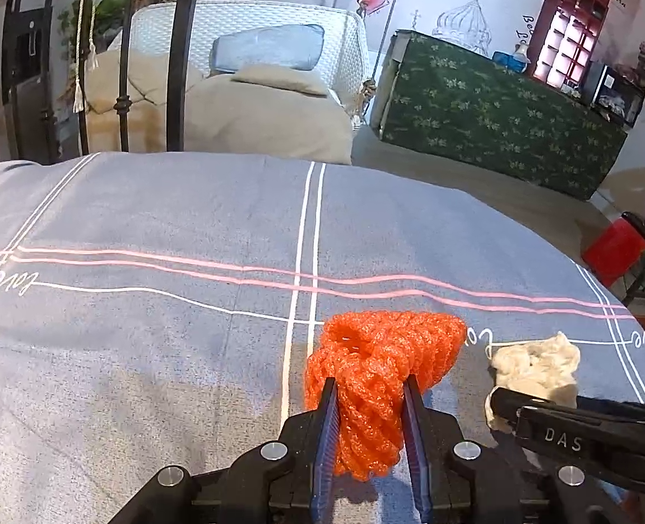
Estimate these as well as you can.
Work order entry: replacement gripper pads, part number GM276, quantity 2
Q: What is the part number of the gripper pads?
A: The part number of the gripper pads is GM276.
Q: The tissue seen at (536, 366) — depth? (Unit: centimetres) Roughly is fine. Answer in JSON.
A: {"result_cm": 18}
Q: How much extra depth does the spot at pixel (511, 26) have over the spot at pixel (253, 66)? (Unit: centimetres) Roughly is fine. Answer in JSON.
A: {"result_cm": 54}
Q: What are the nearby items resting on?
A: A cloth-covered surface
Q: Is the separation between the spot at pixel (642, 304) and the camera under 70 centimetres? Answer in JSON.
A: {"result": false}
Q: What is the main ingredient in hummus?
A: Chickpeas
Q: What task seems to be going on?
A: A gripper is grasping a bunched-up orange mesh item.
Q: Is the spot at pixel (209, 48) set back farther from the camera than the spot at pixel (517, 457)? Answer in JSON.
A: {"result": true}
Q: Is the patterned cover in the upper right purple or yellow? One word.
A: Green
